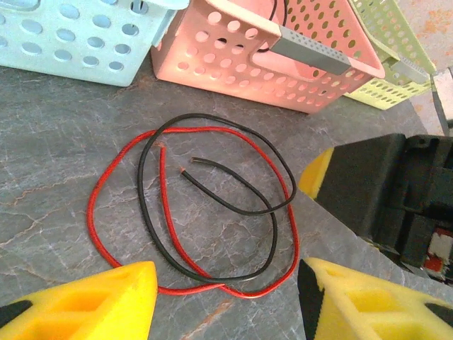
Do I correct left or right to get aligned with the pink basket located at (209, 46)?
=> Left.
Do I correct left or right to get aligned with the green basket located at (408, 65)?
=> Right.
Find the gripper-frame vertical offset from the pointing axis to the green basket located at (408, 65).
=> Up 42 millimeters.
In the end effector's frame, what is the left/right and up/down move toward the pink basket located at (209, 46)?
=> Left 12 millimeters, up 66 millimeters.
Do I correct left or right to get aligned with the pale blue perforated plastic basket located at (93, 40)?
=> Left.
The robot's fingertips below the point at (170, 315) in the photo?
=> No.
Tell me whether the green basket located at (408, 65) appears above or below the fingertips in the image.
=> Above.
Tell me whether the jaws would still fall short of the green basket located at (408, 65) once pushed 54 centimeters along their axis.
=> No.
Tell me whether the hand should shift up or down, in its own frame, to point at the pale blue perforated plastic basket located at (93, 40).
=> Up.
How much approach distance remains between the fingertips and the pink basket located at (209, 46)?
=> 139 millimeters.
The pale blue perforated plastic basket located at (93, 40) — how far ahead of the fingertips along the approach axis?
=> 97 millimeters.
